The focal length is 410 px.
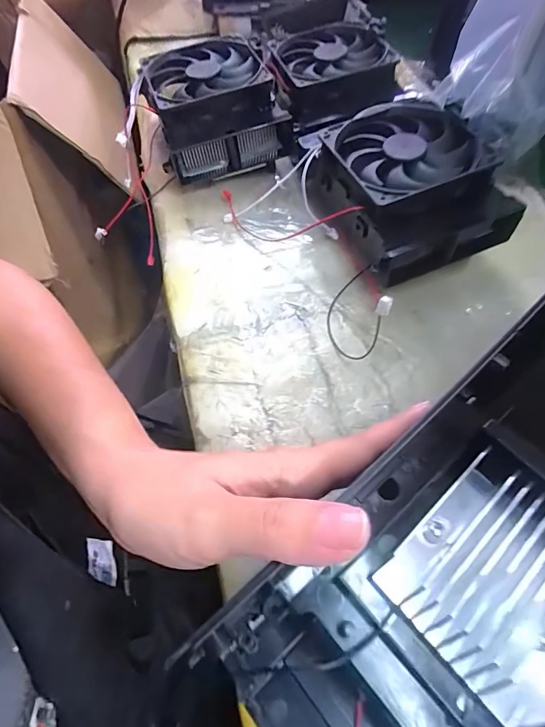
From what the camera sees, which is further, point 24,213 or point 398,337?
point 24,213

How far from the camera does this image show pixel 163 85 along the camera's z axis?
44.5cm

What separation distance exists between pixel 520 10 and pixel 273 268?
336mm

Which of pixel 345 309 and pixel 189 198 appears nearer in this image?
pixel 345 309

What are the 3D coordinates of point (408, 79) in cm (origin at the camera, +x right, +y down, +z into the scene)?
(19.4, -40.6, 57.7)

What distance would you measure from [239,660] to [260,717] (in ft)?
0.098

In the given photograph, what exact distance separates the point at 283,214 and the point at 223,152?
0.306ft

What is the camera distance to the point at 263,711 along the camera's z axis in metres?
0.226

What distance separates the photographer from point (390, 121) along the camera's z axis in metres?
0.382

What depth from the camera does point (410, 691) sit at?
0.518 feet

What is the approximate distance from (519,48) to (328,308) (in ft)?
1.057

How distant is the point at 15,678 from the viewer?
0.180 metres

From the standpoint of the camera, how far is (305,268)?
402mm

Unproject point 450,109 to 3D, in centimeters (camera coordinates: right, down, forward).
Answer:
(16.7, -23.9, 38.1)

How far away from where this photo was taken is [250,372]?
0.338m

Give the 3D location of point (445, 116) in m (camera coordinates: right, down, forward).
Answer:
(0.159, -0.229, 0.374)

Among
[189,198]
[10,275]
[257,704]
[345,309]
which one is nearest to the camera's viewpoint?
[257,704]

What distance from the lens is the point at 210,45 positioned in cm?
47.2

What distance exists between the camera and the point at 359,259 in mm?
399

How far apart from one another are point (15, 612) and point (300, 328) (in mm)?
267

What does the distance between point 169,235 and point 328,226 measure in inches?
6.48

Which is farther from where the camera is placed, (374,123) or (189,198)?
(189,198)

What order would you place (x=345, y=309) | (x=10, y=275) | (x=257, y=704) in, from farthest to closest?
(x=345, y=309) > (x=10, y=275) > (x=257, y=704)
